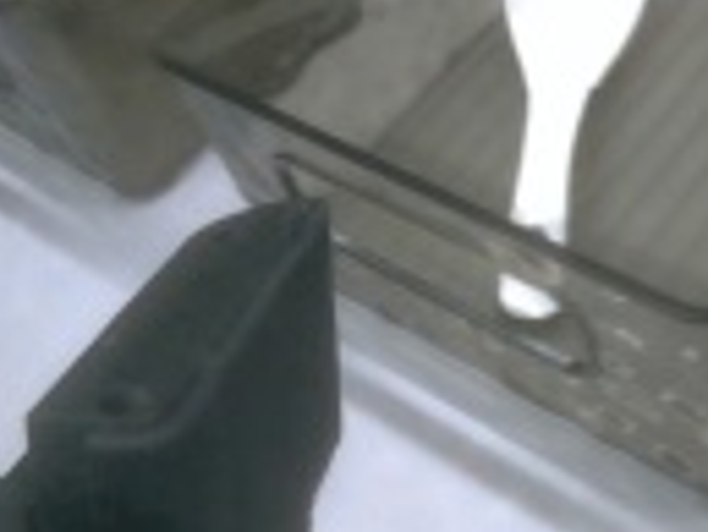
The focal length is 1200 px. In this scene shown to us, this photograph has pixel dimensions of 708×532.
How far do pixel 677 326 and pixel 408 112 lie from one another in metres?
0.166

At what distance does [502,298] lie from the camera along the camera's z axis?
0.241 metres

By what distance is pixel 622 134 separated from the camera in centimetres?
31.5

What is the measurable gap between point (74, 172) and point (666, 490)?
207 millimetres

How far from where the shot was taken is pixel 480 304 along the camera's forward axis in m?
0.252

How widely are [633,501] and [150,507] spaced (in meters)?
0.203

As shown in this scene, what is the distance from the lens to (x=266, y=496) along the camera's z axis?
8.2cm

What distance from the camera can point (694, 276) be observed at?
0.281 metres

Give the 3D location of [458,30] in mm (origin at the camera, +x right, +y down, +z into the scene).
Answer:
(31, -69, 348)

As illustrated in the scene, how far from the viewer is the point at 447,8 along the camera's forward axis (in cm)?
34.2

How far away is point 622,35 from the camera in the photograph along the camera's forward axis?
320 mm

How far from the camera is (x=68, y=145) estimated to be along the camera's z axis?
0.356 meters

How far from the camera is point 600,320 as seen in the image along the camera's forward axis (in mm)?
212

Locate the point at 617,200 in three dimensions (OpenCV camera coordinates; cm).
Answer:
(6.8, -1.7, 30.3)

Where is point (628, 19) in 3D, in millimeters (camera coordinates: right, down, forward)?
(76, -69, 322)

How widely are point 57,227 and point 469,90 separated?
12.4cm

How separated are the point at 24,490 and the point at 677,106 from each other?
0.271m
